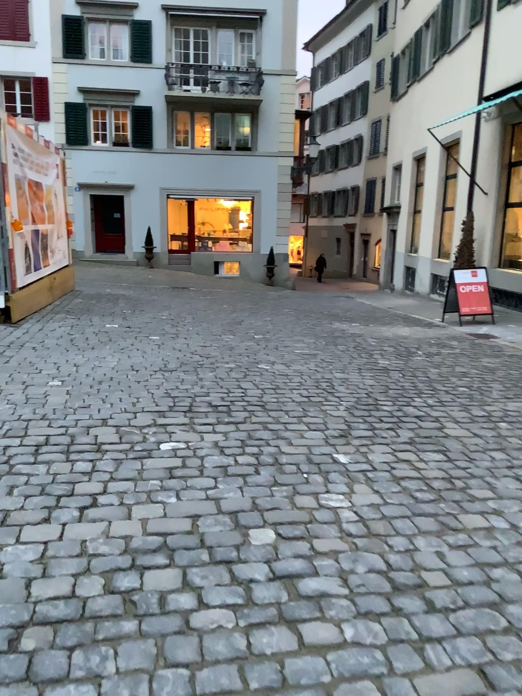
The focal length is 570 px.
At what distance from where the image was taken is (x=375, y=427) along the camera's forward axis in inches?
156

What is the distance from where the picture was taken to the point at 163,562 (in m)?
2.22

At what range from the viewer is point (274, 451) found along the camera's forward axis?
3.43m

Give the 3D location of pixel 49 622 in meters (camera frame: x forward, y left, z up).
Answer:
(1.87, 0.68, -0.92)

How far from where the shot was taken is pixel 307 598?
2051 millimetres

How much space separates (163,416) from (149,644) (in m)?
2.19

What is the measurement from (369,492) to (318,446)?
0.66 meters

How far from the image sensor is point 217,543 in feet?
7.81

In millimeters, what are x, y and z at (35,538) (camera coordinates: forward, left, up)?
(2346, 916, -808)

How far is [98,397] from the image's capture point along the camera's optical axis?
13.8 feet

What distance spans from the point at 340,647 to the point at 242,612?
1.15 feet

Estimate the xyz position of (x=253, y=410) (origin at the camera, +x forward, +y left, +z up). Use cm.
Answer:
(415, 5, -51)

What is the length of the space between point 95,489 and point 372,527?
133cm

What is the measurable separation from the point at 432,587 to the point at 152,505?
1270 millimetres

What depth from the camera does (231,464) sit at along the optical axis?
3203 millimetres

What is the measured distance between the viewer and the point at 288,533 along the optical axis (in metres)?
2.49

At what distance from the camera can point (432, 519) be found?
2674 mm

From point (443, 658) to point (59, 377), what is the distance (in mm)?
3639
